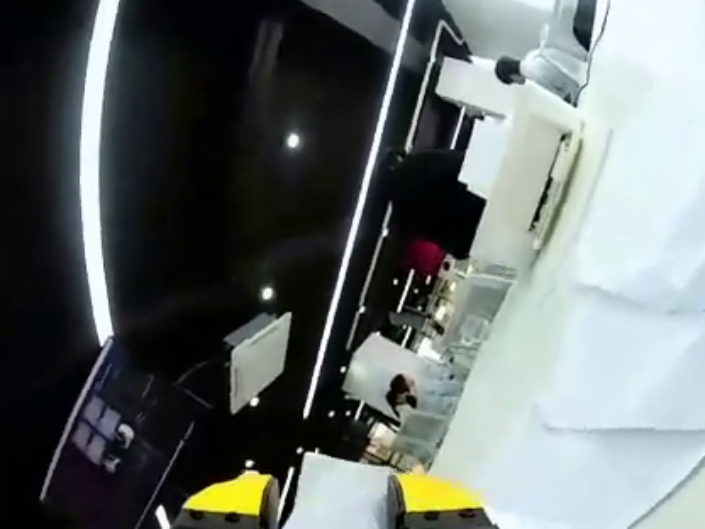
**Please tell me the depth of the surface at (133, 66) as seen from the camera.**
63.8 in

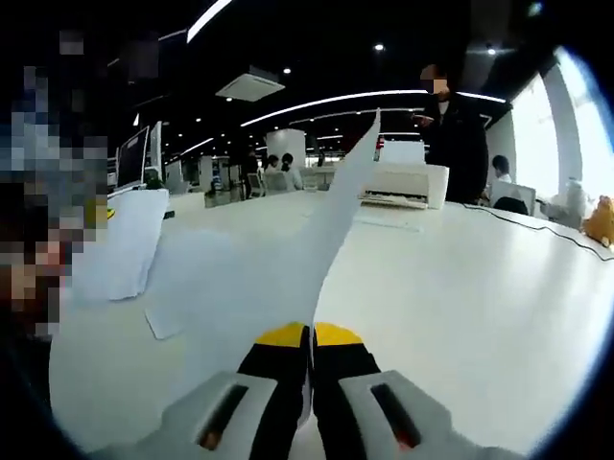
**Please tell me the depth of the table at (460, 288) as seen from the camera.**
6.4 in

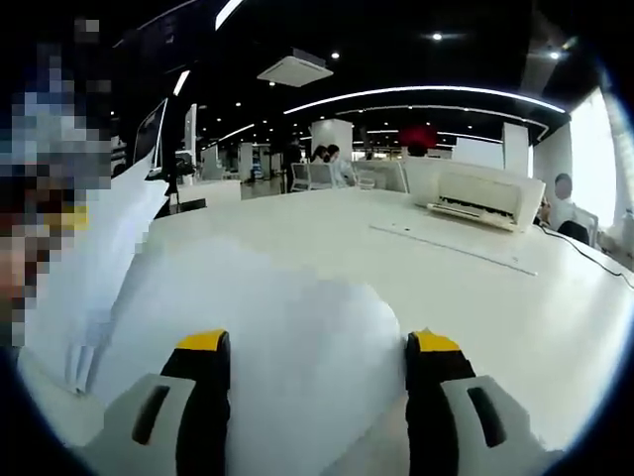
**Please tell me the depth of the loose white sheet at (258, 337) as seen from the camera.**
4.7 in

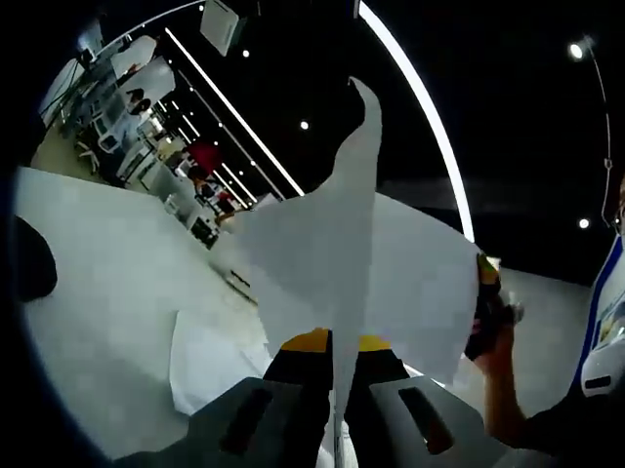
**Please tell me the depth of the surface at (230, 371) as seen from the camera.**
8.5 in

